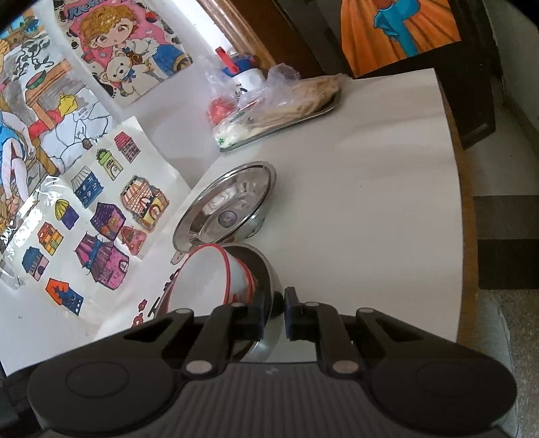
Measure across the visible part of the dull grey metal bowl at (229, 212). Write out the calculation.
Actual size ≈ 15.7 cm
Edge pixels: (178, 250), (275, 175)
Size in pixels = sqrt((275 - 178)^2 + (250 - 175)^2) = 123 px
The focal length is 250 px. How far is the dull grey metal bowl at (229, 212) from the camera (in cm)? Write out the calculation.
Distance from the camera = focal length * actual size / size in pixels = 250 * 15.7 / 123 = 31.9 cm
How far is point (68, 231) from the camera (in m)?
0.33
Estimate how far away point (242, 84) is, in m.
0.52
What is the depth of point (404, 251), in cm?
17.9
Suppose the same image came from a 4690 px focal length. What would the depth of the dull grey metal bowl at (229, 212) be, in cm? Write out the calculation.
Distance from the camera = focal length * actual size / size in pixels = 4690 * 15.7 / 123 = 598.6 cm
